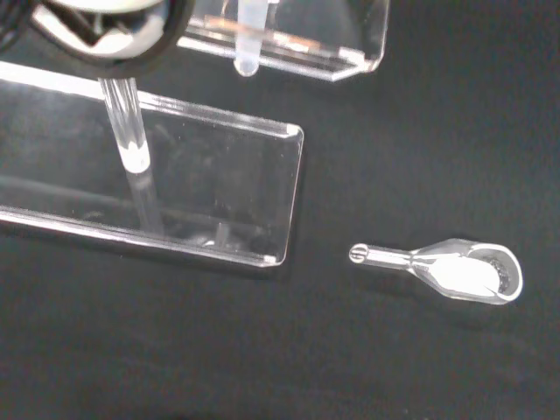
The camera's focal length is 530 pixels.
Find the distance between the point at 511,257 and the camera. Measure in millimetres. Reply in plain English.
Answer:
Measured from the camera, the point at 511,257 is 334 mm away.
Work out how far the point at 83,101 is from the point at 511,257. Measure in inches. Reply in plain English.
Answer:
Measured in 3D, the distance from the point at 83,101 to the point at 511,257 is 11.2 in.
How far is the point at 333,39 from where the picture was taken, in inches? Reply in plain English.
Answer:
The estimated depth of the point at 333,39 from the camera is 6.3 in.
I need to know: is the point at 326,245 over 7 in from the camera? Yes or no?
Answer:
yes
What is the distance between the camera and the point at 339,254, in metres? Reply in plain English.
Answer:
In this image, the depth of the point at 339,254 is roughly 0.332 m.
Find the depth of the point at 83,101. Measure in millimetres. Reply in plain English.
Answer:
The camera sees the point at 83,101 at a depth of 341 mm.
